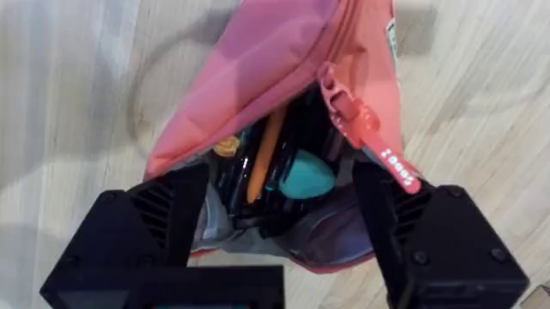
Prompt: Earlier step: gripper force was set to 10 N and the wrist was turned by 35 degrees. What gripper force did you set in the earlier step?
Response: The gripper force was set to 10 N.

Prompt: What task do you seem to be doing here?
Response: I seem to be handling an open zippered pouch, perhaps to open it or to reach the items inside.

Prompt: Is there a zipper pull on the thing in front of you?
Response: Yes, a red one.

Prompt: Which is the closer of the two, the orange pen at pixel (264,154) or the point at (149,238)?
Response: The point at (149,238).

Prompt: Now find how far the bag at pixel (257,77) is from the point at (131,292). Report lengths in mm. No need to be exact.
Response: 122 millimeters.

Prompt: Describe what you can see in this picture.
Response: Black gripper fingers are at an open pinkish-red zippered pouch holding pen-like items and a teal object, on a pale wood-grain surface.

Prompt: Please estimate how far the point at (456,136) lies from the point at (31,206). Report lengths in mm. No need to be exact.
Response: 369 millimeters.

